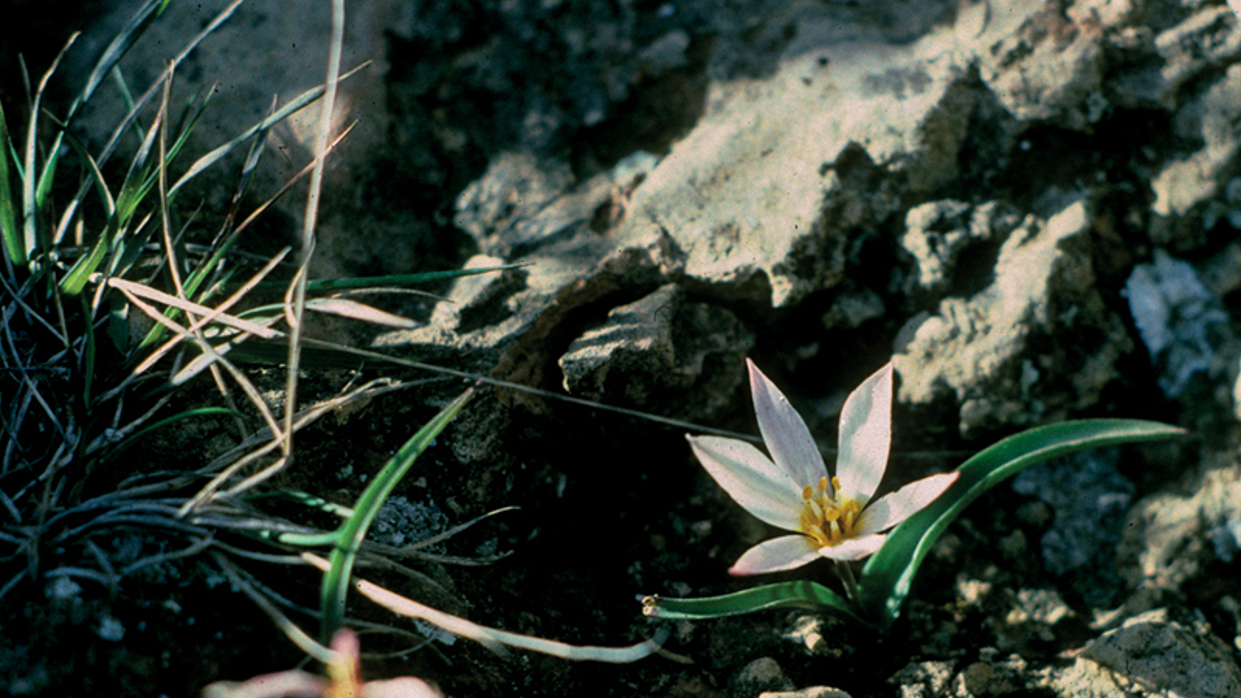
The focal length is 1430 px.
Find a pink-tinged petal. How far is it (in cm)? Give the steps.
Location: (866, 435)
Opposite edges: (855, 498), (883, 365)
Size in the image = sqrt((883 - 855)^2 + (498 - 365)^2) = 136 px
True size: about 2.2 cm
Depth = focal length * true size / size in the image = 1430 * 2.2 / 136 = 23.1 cm
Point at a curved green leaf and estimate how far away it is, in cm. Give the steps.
Location: (971, 483)
Opposite edges: (860, 583), (1150, 419)
Size in the image = sqrt((1150 - 860)^2 + (583 - 419)^2) = 333 px
True size: about 5.6 cm
Depth = focal length * true size / size in the image = 1430 * 5.6 / 333 = 24.0 cm
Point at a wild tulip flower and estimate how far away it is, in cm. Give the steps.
Location: (812, 483)
Opposite edges: (712, 476), (957, 475)
Size in the image = sqrt((957 - 712)^2 + (476 - 475)^2) = 245 px
True size: about 4.0 cm
Depth = focal length * true size / size in the image = 1430 * 4.0 / 245 = 23.3 cm
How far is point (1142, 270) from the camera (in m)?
0.27
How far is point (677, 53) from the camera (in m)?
0.28
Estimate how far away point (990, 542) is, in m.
0.26
